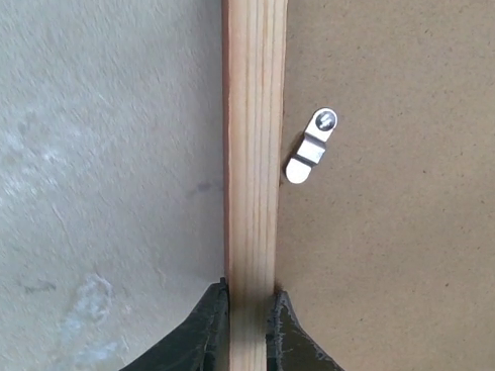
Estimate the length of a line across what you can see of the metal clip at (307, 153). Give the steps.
Physical size ≈ 2.4 cm
Endpoints: (293, 182), (330, 110)
Apparent size = √((330 - 293)² + (182 - 110)²) = 81 px
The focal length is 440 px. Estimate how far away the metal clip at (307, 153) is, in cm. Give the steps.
Depth = focal length × physical size / apparent size = 440 × 2.4 / 81 = 13.0 cm
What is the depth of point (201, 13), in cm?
11.5
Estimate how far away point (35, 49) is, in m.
0.112
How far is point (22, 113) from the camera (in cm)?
11.9
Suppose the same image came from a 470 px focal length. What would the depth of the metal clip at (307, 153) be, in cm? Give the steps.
Depth = focal length × physical size / apparent size = 470 × 2.4 / 81 = 13.9 cm
